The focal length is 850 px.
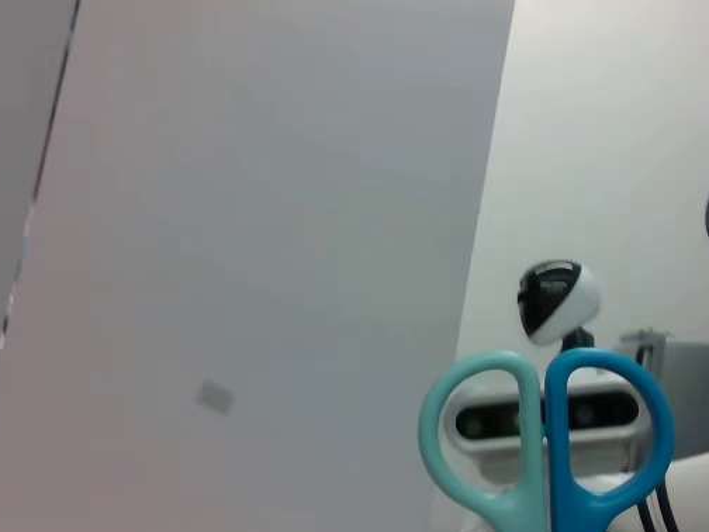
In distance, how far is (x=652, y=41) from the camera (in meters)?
2.888

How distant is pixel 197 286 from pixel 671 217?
91.08 inches

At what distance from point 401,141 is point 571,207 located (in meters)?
2.118

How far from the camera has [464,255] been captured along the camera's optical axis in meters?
0.769

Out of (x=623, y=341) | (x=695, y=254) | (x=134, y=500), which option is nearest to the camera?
(x=134, y=500)

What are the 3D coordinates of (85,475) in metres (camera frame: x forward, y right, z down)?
(0.754, -0.237, 0.184)

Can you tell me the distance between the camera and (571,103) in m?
2.851

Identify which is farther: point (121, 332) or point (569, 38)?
point (569, 38)

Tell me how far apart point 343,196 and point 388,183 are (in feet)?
0.140

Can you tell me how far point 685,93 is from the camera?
9.307 ft

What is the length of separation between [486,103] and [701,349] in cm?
132.9

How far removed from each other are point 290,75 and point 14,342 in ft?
1.141

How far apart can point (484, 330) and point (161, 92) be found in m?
2.004

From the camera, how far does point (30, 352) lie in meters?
0.770

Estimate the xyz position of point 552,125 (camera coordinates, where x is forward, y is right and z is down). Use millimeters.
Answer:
(2839, 648, -460)

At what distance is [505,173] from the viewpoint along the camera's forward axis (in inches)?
110.77

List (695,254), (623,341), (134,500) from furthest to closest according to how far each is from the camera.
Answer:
1. (695,254)
2. (623,341)
3. (134,500)

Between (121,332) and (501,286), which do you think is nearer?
(121,332)

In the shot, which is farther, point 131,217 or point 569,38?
point 569,38

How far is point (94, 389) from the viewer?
2.508ft

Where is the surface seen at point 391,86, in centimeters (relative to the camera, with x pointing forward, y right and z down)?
(79.3, 3.4, -16.5)

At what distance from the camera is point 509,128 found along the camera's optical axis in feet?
9.300

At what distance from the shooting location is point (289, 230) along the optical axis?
779 mm
